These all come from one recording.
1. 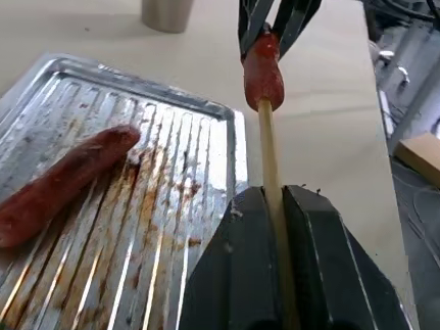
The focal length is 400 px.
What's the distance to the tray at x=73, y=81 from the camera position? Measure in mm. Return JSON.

{"estimate_mm": 274}

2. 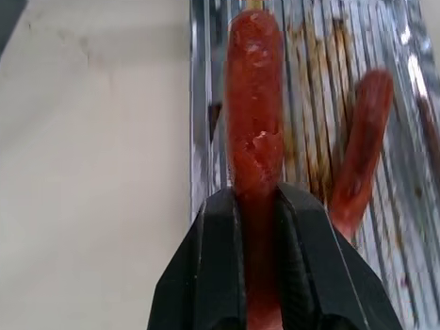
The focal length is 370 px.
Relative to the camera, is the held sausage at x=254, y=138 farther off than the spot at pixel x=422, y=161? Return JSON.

{"estimate": false}

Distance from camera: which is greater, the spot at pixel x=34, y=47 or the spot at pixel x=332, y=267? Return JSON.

{"estimate": "spot at pixel x=34, y=47"}

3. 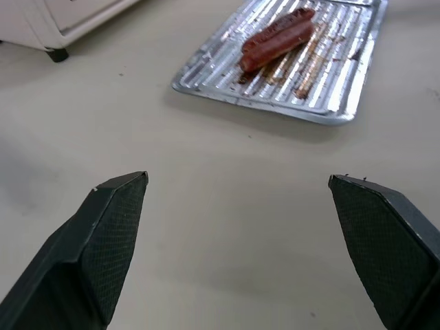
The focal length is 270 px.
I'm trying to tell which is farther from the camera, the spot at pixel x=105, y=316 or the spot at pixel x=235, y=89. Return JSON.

{"estimate": "spot at pixel x=235, y=89"}

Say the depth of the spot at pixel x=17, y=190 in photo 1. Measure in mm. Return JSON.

{"estimate_mm": 194}

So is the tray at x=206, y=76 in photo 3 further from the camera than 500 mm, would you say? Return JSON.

{"estimate": false}

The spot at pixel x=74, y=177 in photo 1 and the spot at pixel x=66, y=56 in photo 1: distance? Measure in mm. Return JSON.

{"estimate_mm": 136}

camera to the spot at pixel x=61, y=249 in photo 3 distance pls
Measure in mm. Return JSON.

{"estimate_mm": 58}

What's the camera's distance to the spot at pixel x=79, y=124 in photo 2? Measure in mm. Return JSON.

{"estimate_mm": 180}

